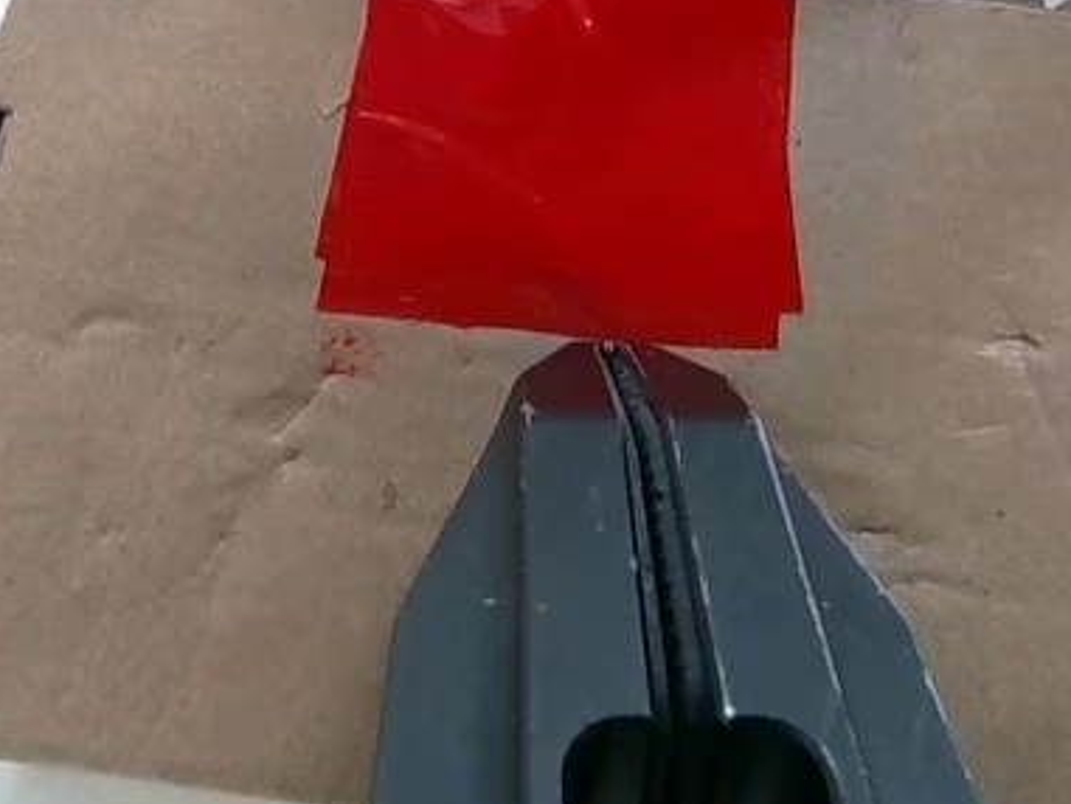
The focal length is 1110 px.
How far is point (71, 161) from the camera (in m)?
0.121
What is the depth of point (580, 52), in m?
0.127
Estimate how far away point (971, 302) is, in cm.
11.3
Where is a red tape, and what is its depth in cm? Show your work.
Location: (563, 164)
Endpoints: (345, 123), (785, 158)
Size in pixels = √((785 - 345)² + (158 - 123)²) = 441 px
Physical size ≈ 4.9 cm
Distance from the camera = focal length · physical size / size in pixels = 1110 · 4.9 / 441 = 12.3 cm
